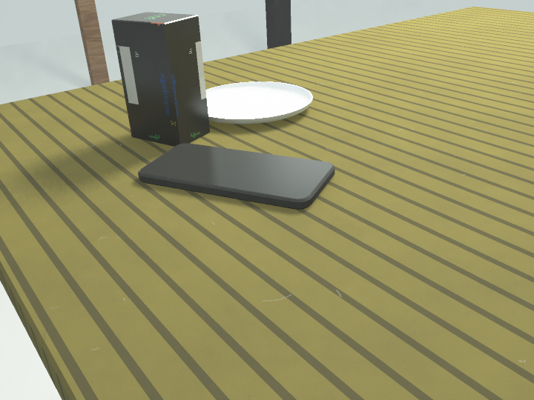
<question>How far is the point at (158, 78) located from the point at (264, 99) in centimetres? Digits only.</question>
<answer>16</answer>
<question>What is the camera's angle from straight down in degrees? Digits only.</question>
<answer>62</answer>
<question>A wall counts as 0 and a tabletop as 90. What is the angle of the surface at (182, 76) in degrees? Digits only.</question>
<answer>0</answer>
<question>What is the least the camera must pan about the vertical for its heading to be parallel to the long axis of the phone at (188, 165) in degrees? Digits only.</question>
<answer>64</answer>
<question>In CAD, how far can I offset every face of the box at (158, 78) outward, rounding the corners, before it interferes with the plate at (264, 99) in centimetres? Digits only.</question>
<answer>1</answer>
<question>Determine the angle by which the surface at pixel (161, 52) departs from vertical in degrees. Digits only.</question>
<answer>0</answer>
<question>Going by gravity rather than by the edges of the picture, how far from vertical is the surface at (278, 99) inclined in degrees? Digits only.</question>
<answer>90</answer>
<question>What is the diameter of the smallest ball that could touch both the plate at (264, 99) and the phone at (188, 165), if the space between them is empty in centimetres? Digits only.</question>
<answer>6</answer>
